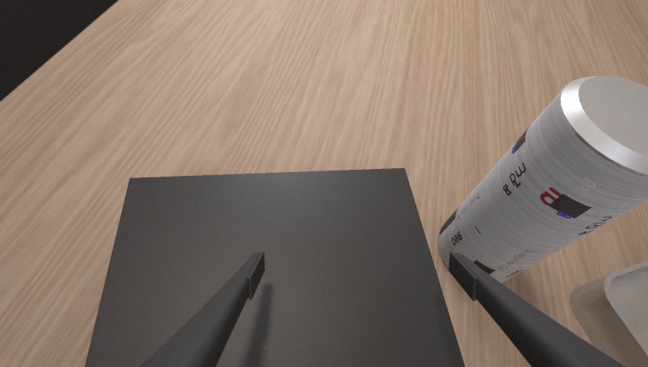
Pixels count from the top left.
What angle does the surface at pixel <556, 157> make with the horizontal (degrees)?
90

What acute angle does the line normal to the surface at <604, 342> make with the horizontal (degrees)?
0

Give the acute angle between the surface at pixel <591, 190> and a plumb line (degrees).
0

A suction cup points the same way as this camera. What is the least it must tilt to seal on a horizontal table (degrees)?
34

